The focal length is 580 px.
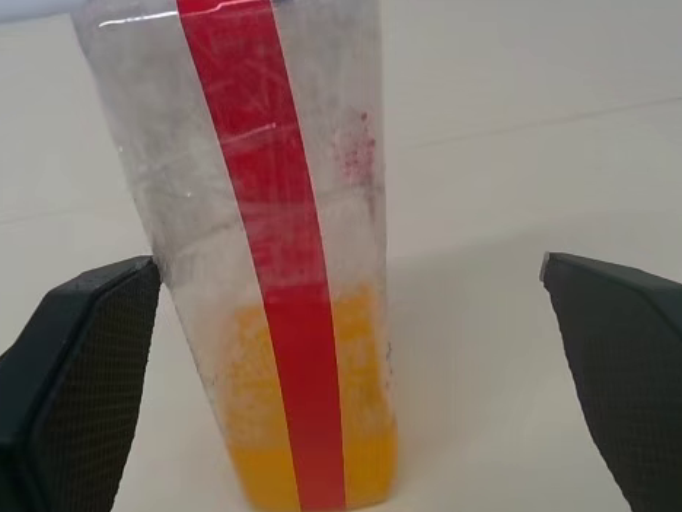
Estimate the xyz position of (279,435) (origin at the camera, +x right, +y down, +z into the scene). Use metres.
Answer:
(-0.014, 0.040, 0.131)

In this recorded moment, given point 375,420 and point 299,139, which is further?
point 375,420

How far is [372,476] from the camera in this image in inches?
5.71

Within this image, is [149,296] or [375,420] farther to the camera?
[375,420]

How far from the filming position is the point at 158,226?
9.8 cm

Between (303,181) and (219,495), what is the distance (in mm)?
100

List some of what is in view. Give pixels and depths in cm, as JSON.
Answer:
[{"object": "drink", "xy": [314, 450], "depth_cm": 13.5}]

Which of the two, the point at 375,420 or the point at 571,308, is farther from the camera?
the point at 375,420

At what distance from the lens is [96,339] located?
7.1cm

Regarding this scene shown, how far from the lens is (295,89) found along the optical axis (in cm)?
8.8

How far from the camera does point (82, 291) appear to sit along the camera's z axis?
0.077 meters

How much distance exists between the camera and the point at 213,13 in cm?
8.1

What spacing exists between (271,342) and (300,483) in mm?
47

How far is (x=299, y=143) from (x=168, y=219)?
0.086ft

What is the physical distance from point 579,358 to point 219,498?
0.338 feet

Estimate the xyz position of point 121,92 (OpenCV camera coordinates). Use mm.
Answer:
(-34, -26, 87)

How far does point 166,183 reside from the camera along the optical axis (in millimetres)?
93

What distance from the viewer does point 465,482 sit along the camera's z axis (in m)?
0.152
